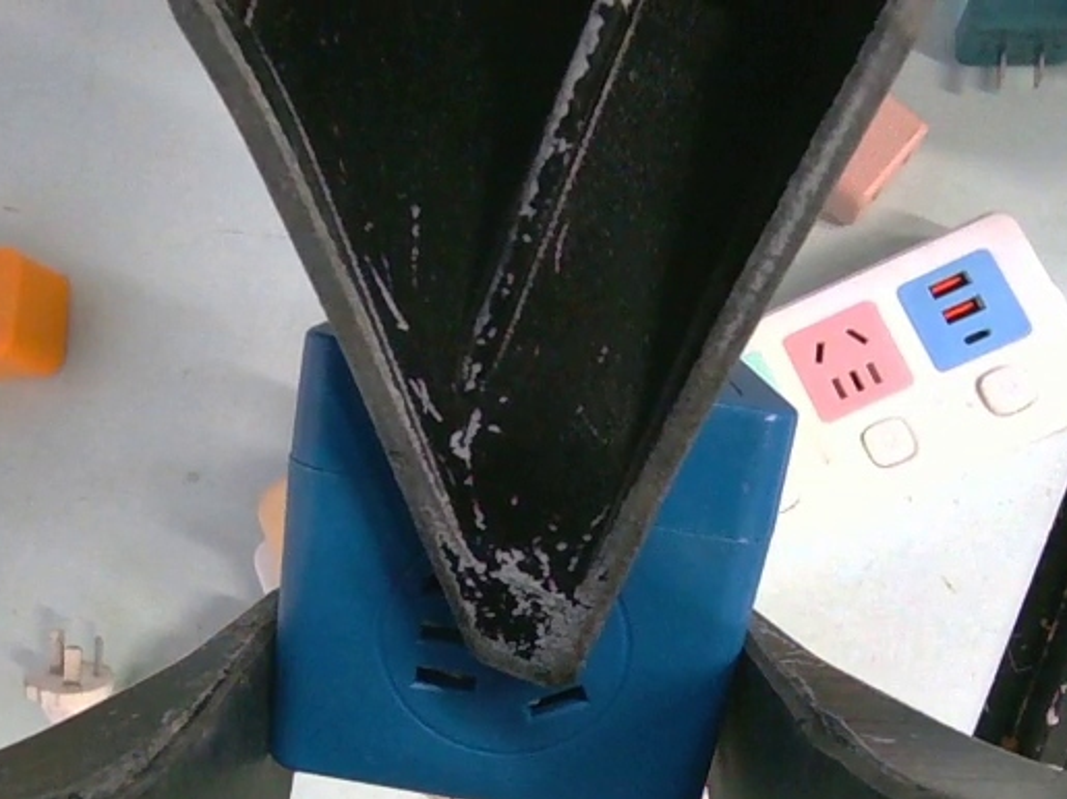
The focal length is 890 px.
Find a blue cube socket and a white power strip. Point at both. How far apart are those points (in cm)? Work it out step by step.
Blue cube socket: at (962, 305), depth: about 30.3 cm
White power strip: at (931, 363), depth: about 30.3 cm
Difference across the image: about 2.3 cm
Depth difference = 30.3 - 30.3 = 0.0 cm
Total distance = sqrt(difference across the image^2 + depth difference^2) = sqrt(2.3^2 + 0.0^2) = 2.3 cm
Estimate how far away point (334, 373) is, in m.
0.106
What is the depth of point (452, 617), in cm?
11.0
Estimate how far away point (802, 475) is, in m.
0.306
